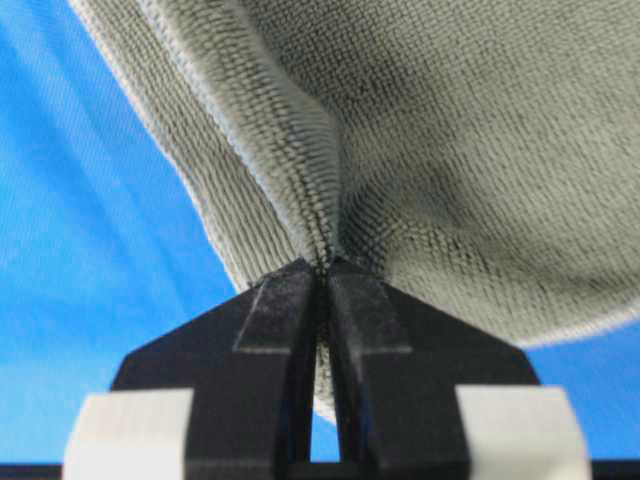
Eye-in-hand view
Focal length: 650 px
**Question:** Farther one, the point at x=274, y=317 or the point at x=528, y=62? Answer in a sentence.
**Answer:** From the camera's viewpoint, the farther of the point at x=274, y=317 and the point at x=528, y=62 is the point at x=528, y=62.

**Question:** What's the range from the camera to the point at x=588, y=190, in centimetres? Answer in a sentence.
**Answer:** In this image, the depth of the point at x=588, y=190 is roughly 18.7cm.

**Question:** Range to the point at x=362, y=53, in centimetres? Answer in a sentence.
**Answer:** The camera sees the point at x=362, y=53 at a depth of 18.9cm.

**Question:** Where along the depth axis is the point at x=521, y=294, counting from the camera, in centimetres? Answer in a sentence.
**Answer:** The camera is separated from the point at x=521, y=294 by 18.1cm.

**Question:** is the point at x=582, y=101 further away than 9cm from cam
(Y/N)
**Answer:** Y

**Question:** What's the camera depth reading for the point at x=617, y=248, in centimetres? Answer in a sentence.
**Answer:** From the look of it, the point at x=617, y=248 is 18.5cm from the camera.

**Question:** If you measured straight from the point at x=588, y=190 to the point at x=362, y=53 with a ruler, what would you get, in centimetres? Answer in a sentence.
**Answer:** The straight-line distance between the point at x=588, y=190 and the point at x=362, y=53 is 7.6cm.

